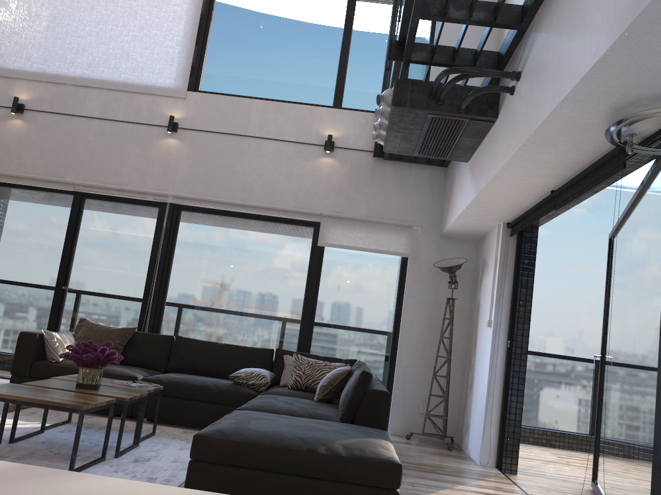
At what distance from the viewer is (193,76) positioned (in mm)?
6482

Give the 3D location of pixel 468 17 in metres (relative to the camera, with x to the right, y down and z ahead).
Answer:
(0.80, -1.34, 3.44)

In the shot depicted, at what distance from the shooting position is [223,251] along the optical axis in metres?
6.22

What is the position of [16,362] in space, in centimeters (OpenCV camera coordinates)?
(-257, 94, 480)

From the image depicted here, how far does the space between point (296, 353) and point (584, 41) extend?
3.84m

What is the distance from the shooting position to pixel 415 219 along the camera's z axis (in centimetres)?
613

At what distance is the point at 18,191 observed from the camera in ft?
20.9

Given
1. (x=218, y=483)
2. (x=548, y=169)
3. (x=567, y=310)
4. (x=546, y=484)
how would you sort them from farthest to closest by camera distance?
1. (x=567, y=310)
2. (x=546, y=484)
3. (x=548, y=169)
4. (x=218, y=483)

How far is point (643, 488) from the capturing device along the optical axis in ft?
9.12

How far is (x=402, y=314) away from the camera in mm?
5982

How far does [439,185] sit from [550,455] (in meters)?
3.07

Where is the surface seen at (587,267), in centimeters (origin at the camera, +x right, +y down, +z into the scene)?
(1771, 141, 4029)

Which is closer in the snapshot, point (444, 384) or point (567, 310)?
point (444, 384)

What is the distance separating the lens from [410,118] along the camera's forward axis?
416 centimetres

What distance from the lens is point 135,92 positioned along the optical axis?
21.1 ft

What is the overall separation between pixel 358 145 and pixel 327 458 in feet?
13.6

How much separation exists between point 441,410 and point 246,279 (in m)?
2.40

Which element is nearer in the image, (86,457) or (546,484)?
(86,457)

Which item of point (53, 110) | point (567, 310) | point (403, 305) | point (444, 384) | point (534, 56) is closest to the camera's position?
point (534, 56)

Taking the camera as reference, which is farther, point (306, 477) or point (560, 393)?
point (560, 393)

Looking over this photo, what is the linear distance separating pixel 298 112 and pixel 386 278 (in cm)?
202

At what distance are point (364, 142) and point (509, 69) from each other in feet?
8.59

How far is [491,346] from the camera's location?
494 centimetres
